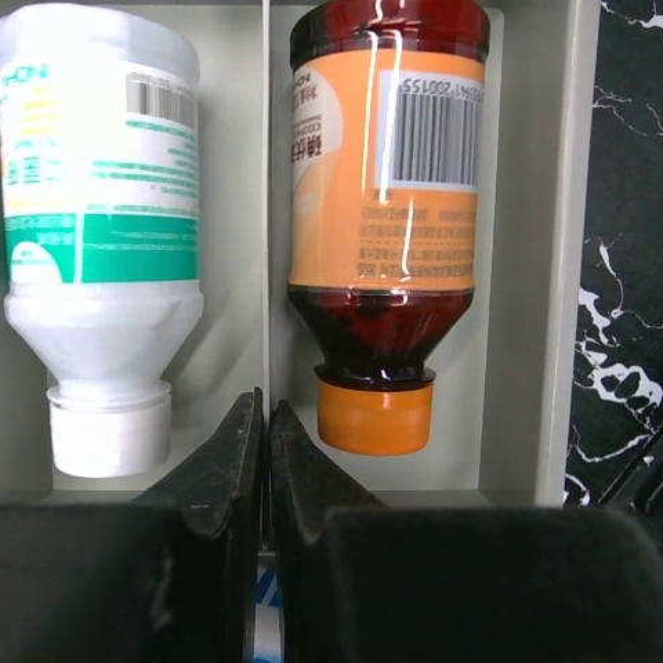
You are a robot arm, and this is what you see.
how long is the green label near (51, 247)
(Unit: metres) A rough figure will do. 0.04m
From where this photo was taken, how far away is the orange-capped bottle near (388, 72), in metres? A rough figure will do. 0.11m
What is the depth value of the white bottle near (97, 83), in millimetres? 103mm
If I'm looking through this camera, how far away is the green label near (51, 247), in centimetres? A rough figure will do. 11cm
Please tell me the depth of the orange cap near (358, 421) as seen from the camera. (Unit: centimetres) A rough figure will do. 12cm
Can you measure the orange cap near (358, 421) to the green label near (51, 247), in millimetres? 76mm
